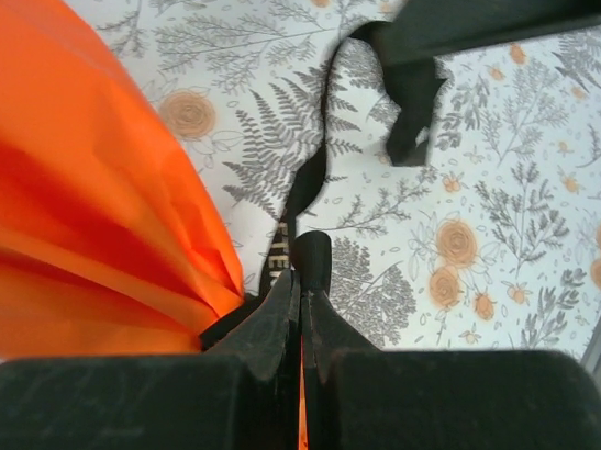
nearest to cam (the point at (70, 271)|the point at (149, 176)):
point at (70, 271)
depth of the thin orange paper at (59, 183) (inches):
7.7
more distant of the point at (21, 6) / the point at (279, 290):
point at (21, 6)
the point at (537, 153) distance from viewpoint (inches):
16.5
